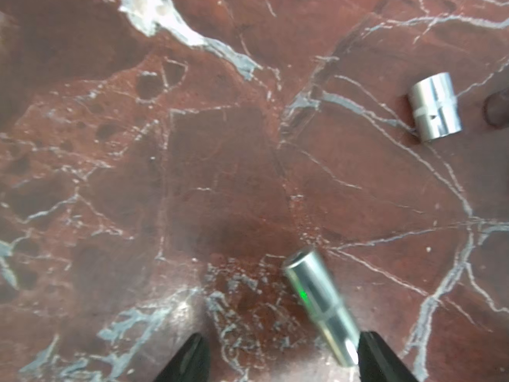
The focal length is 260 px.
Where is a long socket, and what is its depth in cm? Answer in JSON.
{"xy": [320, 306], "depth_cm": 10.1}
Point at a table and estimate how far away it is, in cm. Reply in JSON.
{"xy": [72, 173], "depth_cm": 10.6}
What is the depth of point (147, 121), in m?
0.108
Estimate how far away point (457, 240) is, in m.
0.110
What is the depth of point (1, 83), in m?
0.107
